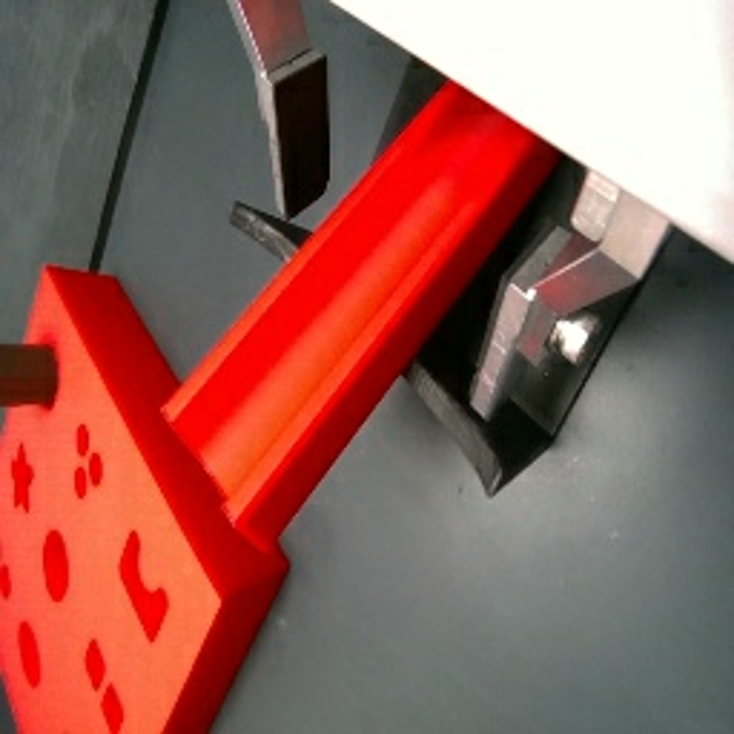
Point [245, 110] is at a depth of 11 in.
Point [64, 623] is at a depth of 11 in.
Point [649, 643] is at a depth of 6 in.
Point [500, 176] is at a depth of 5 in.
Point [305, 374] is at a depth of 5 in.
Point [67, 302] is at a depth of 12 in.
